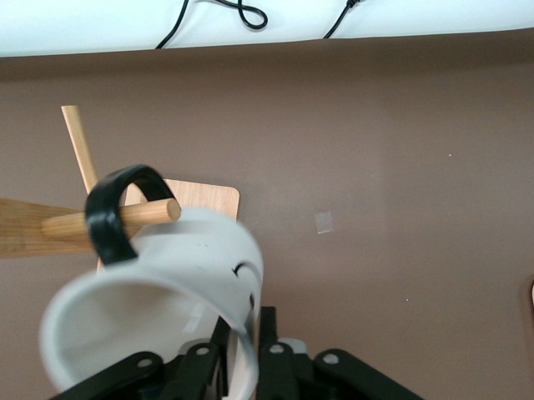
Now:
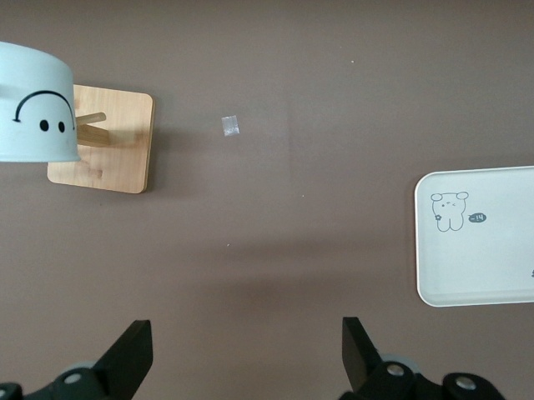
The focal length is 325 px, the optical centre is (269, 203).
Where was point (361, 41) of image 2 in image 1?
[457, 137]
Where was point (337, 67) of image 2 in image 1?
[435, 162]
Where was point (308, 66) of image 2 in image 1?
[405, 160]
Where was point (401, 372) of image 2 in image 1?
on the gripper
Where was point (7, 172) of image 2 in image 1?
[63, 272]
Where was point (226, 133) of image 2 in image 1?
[320, 230]
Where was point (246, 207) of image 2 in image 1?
[343, 315]
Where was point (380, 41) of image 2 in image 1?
[476, 137]
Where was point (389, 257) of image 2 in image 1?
[510, 374]
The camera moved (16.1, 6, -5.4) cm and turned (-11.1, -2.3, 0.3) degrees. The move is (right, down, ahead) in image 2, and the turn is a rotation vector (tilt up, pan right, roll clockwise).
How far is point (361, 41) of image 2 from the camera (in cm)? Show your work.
In image 1: (457, 137)
Lens distortion: small
Corrected for the turn = (457, 137) rotated by (11.1, 2.3, -0.3) degrees = (487, 64)
Parallax in x = 487 - 361 = 126 px
Pixels from centre = 487 - 269 = 218 px
Depth = (focal length * move right - pixels from centre * move ahead) / parallax = (325 * 16.1 - 218 * (-5.4)) / 126 = (5232.5 - (-1177.2)) / 126 = 6409.7 / 126 = 50.9 cm
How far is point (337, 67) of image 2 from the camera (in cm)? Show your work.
In image 1: (435, 162)
Lens distortion: small
Corrected for the turn = (435, 162) rotated by (11.1, 2.3, -0.3) degrees = (460, 93)
Parallax in x = 460 - 337 = 123 px
Pixels from centre = 460 - 269 = 191 px
Depth = (focal length * move right - pixels from centre * move ahead) / parallax = (325 * 16.1 - 191 * (-5.4)) / 123 = (5232.5 - (-1031.4)) / 123 = 6263.9 / 123 = 50.9 cm
